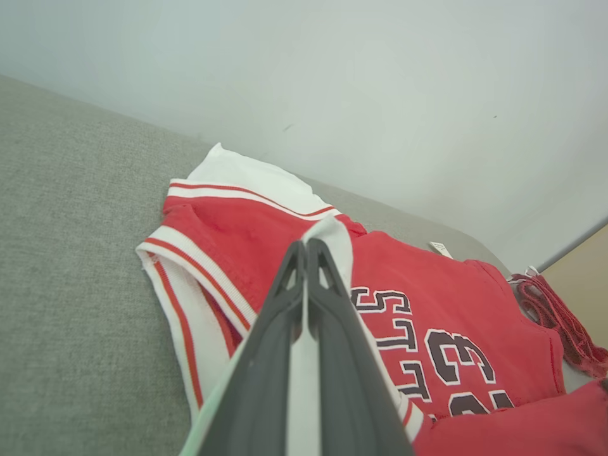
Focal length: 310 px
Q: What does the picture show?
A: It shows a gripper over a red and white garment with dark lettering on a grey surface.
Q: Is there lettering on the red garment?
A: Yes, it has dark letters outlined in white.
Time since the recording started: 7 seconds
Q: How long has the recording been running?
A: It has been running for 7 seconds.
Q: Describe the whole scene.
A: A red garment with white, red-striped trim and dark lettering outlined in white lies on a flat grey surface. The gripper's dark fingers reach in from the bottom, holding or touching some white cloth. A pale wall rises behind, and a bundle of red material sits at the right edge.
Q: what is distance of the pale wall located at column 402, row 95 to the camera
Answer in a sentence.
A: It's roughly 53.2 centimetres from the lens.
